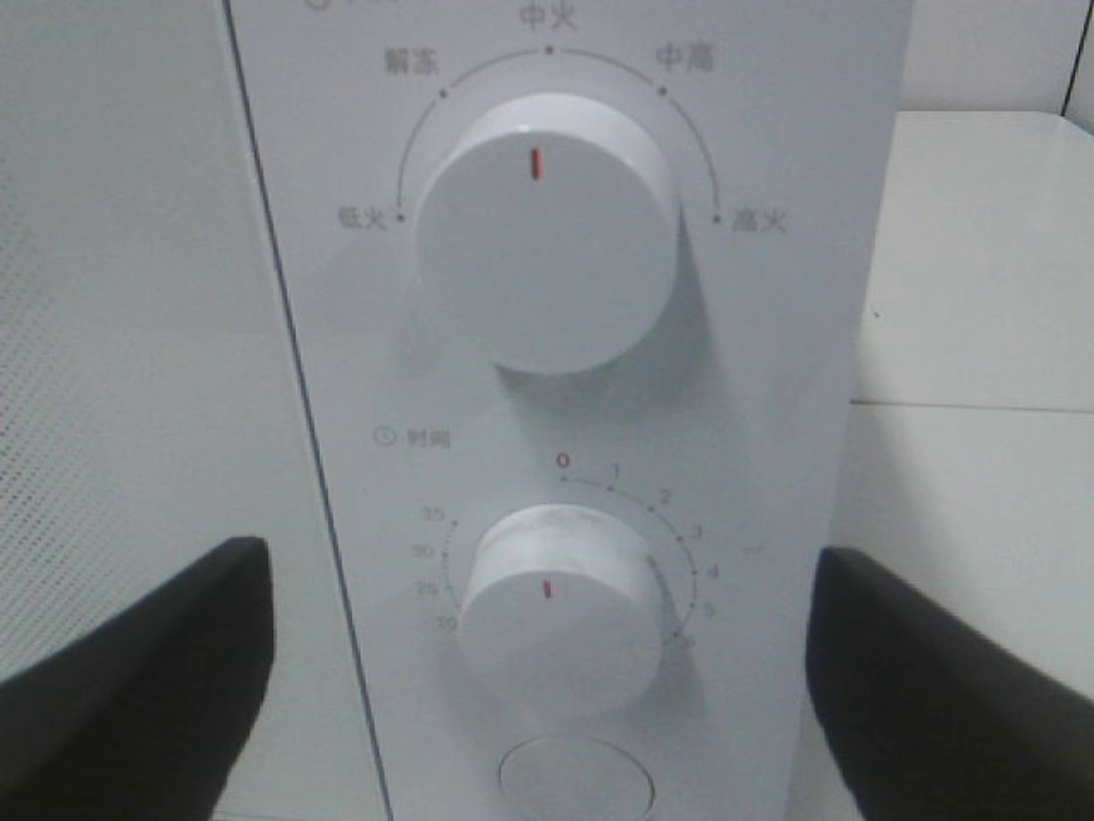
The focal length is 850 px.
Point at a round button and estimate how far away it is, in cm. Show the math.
Position in the image: (575, 779)
Endpoints: (499, 778), (648, 778)
Size in the image = 648 − 499 = 149 px
Real size ≈ 3.3 cm
Depth = focal length × real size / size in the image = 850 × 3.3 / 149 = 18.8 cm
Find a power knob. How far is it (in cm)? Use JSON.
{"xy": [542, 230], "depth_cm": 11.3}
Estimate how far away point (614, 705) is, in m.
0.15
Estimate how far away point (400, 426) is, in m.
0.15
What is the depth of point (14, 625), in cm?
18.6
